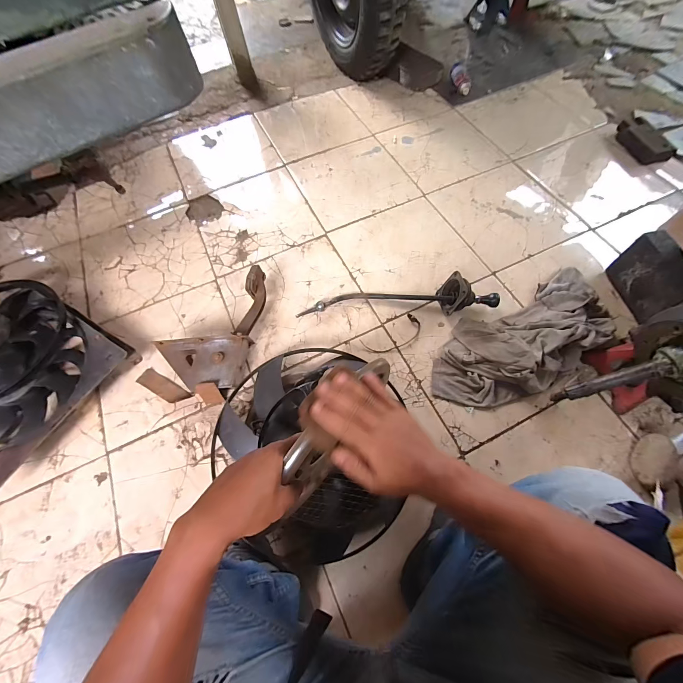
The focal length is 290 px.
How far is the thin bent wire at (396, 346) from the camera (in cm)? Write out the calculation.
Edges: (369, 352), (420, 321)
Real size ≈ 18.1 cm
Size in the image = √((420 - 369)² + (352 - 321)²) = 60 px
Depth = focal length × real size / size in the image = 290 × 18.1 / 60 = 87.5 cm
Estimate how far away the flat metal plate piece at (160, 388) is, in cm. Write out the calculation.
Edges: (145, 370), (188, 398)
Real size ≈ 14.6 cm
Size in the image = √((188 - 145)² + (398 - 370)²) = 51 px
Depth = focal length × real size / size in the image = 290 × 14.6 / 51 = 83.0 cm
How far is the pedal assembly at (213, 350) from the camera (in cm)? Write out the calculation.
Edges: (162, 356), (265, 276)
Real size ≈ 37.5 cm
Size in the image = √((265 - 162)² + (356 - 276)²) = 130 px
Depth = focal length × real size / size in the image = 290 × 37.5 / 130 = 83.7 cm
